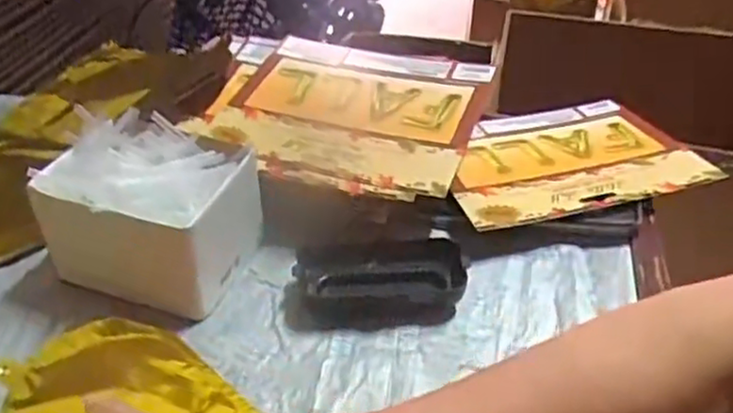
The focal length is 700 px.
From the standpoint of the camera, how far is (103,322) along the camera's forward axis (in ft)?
1.46

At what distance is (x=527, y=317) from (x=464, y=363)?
0.06m

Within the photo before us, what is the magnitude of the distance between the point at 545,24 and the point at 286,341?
101.9 centimetres

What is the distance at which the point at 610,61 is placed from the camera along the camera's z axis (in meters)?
1.36

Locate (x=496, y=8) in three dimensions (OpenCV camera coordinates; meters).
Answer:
(0.275, -0.417, 1.474)

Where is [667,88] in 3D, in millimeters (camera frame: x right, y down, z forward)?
(601, -236, 1394)

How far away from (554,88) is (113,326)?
1165mm

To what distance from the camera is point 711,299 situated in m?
0.33

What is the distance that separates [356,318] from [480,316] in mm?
80

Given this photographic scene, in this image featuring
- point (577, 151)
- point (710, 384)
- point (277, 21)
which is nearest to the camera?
point (710, 384)

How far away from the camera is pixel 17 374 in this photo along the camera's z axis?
1.383 feet

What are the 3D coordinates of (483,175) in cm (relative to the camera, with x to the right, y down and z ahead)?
(9.1, -2.4, 54.0)

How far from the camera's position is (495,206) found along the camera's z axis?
50.8 centimetres

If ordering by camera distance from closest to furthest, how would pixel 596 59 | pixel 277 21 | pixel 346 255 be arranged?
1. pixel 346 255
2. pixel 277 21
3. pixel 596 59

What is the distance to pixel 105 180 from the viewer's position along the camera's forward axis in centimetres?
43.6

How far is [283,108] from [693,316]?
1.106 feet

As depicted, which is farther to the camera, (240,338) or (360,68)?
(360,68)

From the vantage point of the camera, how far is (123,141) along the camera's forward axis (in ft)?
1.53

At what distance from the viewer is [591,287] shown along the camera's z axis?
468 mm

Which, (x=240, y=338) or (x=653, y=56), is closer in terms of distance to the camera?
(x=240, y=338)

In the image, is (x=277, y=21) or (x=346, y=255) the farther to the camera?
(x=277, y=21)

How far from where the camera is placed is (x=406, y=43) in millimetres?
1357

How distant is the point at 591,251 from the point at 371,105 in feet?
0.65
